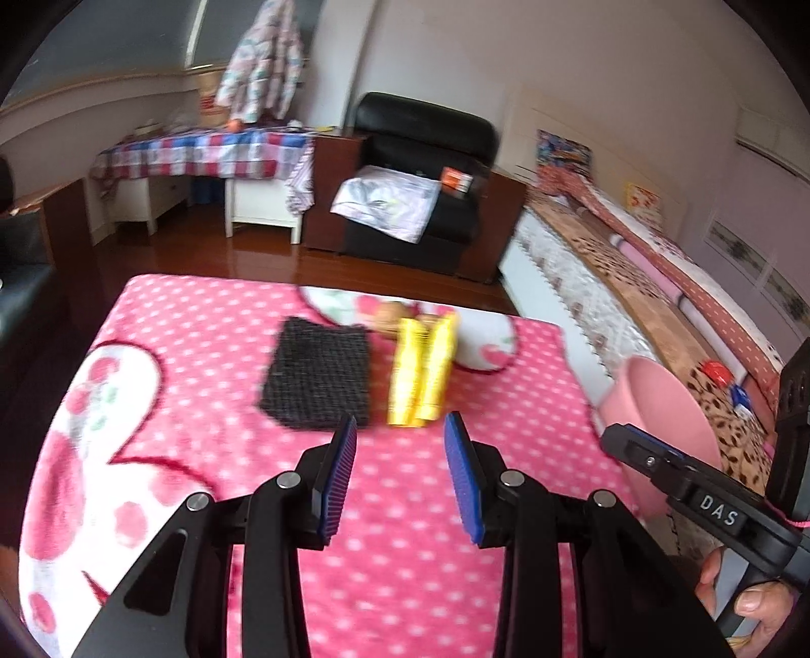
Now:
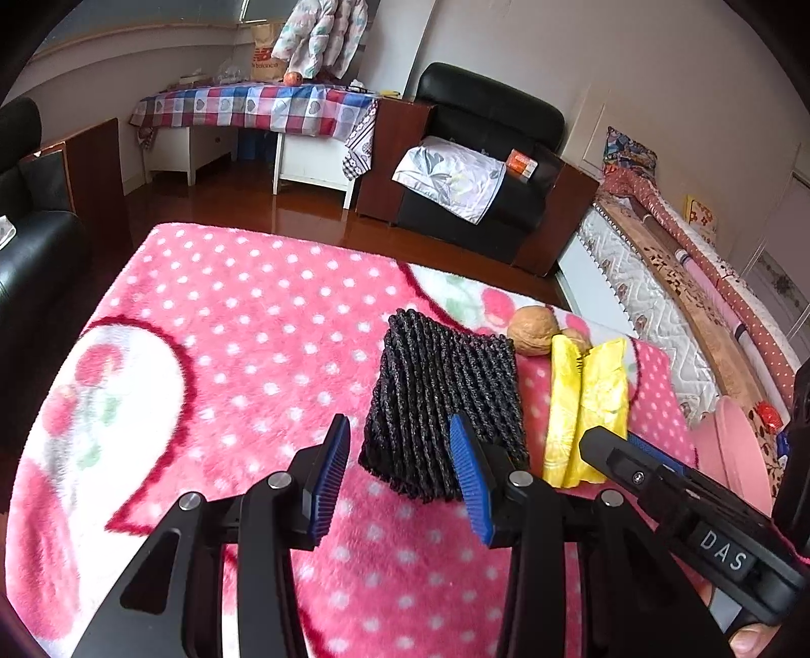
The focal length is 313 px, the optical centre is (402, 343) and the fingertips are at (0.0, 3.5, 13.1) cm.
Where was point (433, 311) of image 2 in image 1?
[317, 315]
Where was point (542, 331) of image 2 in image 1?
[392, 317]
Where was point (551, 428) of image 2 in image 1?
[396, 385]
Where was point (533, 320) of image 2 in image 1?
[385, 310]
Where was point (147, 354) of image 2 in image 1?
[134, 361]
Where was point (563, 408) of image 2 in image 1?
[406, 370]
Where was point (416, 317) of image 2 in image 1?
[297, 319]
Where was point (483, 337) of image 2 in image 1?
[344, 329]
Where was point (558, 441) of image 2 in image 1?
[400, 392]
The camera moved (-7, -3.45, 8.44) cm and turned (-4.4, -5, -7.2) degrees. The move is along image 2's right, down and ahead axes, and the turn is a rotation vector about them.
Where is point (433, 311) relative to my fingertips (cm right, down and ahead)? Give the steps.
Match in image 1: (317, 315)
Lens distortion: small
With the camera's turn undone = (317, 315) rotated by (4.4, 5, 7.2) degrees = (351, 283)
Parallax in x = 351 - 433 = -82 px
Pixels from centre = 351 - 402 = -51 px
Depth = (focal length * move right - pixels from centre * move ahead) / parallax = (313 * (-7) - (-51) * 8.44) / (-82) = (-2191 - (-430.44)) / (-82) = -1760.56 / (-82) = 21.5 cm
Right of the camera = (x - centre x) * depth / focal length = (433 - 402) * 21.5 / 313 = 2.1 cm
Down from the camera = (y - centre y) * depth / focal length = (311 - 343) * 21.5 / 313 = -2.2 cm
Offset = (right, down, depth) - fingertips = (2.1, -2.2, 21.5) - (0.0, 3.5, 13.1) = (2.1, -5.7, 8.4) cm
Between the fingers? no
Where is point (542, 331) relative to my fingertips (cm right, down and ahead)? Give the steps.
Match in image 1: (392, 317)
Lens distortion: too large to triangulate
Estimated depth ≈ 19.1 cm
Right of the camera ≈ 9.2 cm
Down from the camera ≈ -0.8 cm
Offset = (right, down, depth) - fingertips = (9.2, -0.8, 19.1) - (0.0, 3.5, 13.1) = (9.2, -4.3, 6.0) cm
Between the fingers? no
